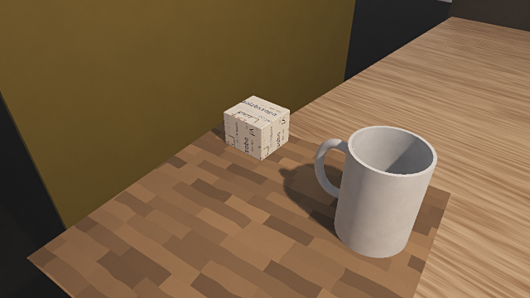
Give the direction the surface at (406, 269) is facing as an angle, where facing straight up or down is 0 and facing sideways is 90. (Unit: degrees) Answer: 0 deg
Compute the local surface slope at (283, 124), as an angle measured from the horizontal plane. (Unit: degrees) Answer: 90 deg
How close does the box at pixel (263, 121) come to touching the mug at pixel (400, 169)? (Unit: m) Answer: 0.088 metres
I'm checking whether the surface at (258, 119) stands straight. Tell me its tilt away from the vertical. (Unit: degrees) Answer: 90 deg
